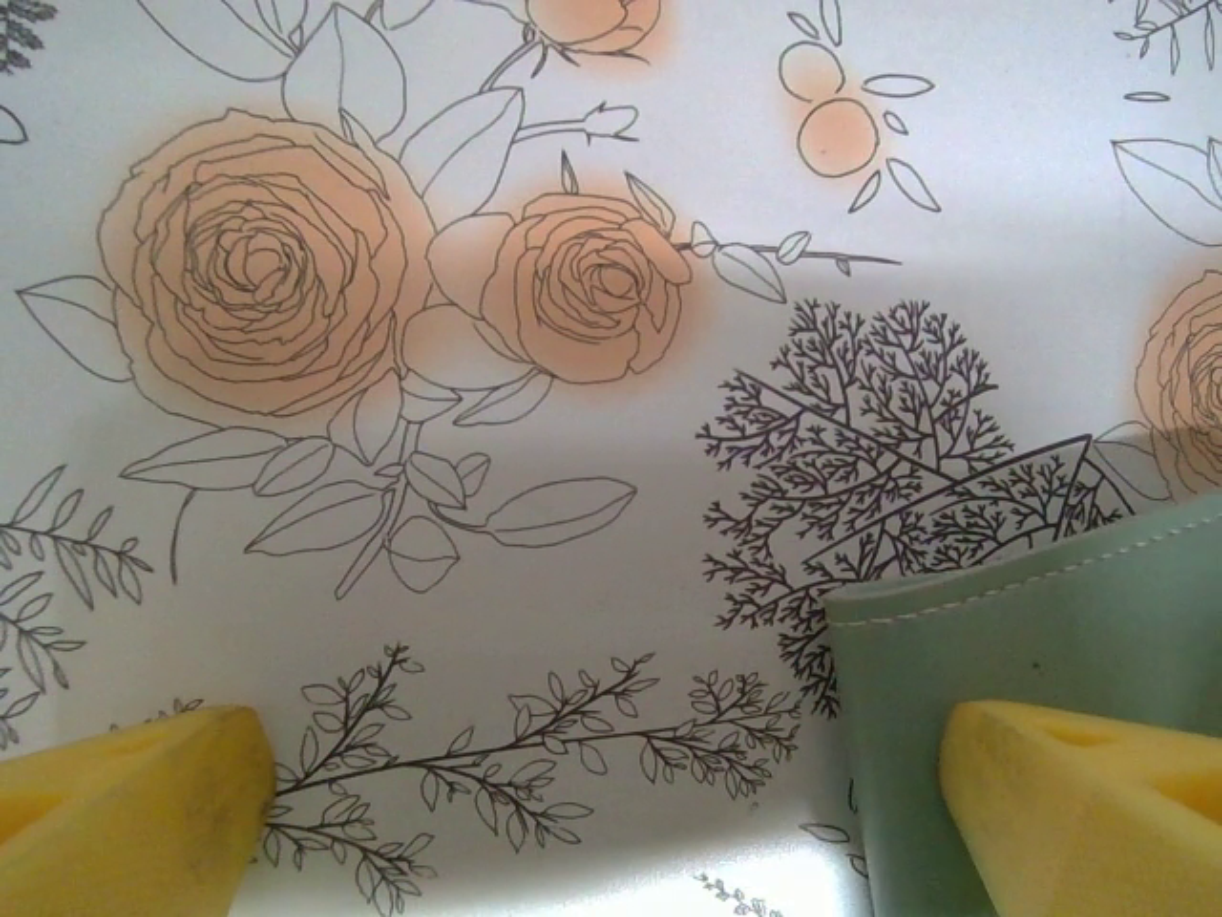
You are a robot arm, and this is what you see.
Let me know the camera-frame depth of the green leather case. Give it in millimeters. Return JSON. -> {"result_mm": 96}
